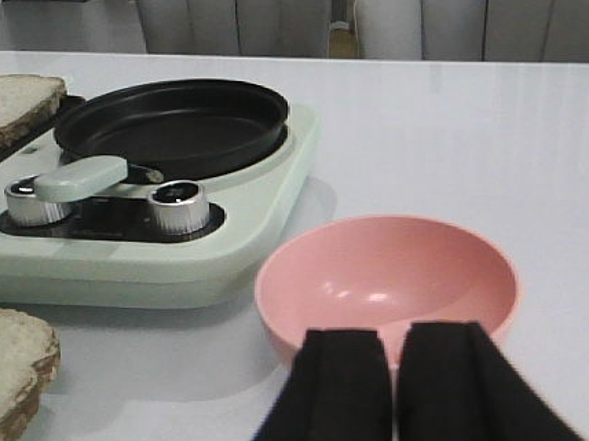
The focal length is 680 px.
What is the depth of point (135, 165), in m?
0.43
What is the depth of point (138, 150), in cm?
49.7
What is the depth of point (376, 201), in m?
0.54
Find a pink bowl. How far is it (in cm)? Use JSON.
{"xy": [383, 274], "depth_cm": 39.6}
